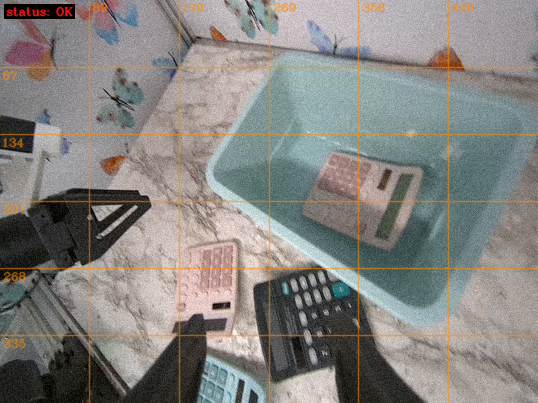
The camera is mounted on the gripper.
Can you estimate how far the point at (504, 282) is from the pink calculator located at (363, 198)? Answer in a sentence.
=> My estimate is 18.6 cm.
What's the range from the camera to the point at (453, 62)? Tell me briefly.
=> Close to 38.2 cm.
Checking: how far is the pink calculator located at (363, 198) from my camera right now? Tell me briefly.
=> Looks like 34.4 cm.
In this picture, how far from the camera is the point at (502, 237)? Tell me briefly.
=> Looks like 30.1 cm.
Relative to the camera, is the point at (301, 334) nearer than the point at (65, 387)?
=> yes
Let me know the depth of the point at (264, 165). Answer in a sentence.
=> That's 37.3 cm.
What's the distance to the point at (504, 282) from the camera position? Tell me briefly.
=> Somewhere near 28.7 cm.
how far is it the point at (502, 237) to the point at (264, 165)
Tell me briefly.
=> Approximately 33.2 cm.
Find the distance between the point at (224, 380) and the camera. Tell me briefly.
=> Depth: 33.1 cm.
